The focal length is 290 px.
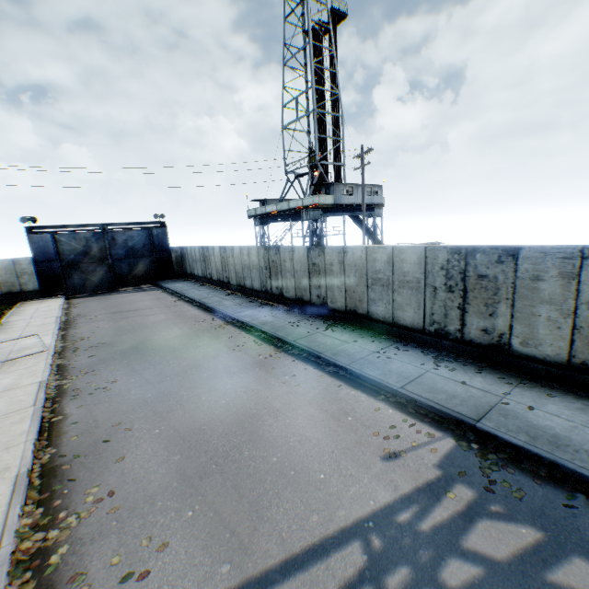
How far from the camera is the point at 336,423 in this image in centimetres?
679

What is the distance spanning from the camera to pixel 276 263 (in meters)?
16.8

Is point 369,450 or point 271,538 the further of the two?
point 369,450

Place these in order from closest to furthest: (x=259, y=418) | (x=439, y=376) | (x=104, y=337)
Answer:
(x=259, y=418) < (x=439, y=376) < (x=104, y=337)

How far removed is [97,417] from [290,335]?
6.85 meters

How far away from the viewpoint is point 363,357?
9633 millimetres

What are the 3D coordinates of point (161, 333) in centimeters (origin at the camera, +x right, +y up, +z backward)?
(-643, -189, -1425)

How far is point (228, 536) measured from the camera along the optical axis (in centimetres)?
443

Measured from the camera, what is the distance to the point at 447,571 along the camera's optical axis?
12.4 ft

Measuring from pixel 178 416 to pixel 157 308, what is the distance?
13.6m

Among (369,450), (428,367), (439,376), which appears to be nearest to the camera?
(369,450)

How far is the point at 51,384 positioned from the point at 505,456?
12719 millimetres

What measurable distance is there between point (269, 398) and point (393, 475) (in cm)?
372

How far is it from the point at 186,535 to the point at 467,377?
7360 mm

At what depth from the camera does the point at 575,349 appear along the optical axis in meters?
6.93

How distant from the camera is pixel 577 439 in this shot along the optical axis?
18.2 feet

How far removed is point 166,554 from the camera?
4234 millimetres

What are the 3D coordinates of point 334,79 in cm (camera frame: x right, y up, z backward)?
(426, 2285, -3131)

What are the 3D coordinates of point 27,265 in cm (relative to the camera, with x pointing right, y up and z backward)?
(-2251, 244, -2480)

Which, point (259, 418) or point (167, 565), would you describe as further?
point (259, 418)

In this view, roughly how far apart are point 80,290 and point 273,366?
2598 centimetres

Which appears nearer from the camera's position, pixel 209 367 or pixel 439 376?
pixel 439 376

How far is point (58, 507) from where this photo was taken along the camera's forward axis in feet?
16.8
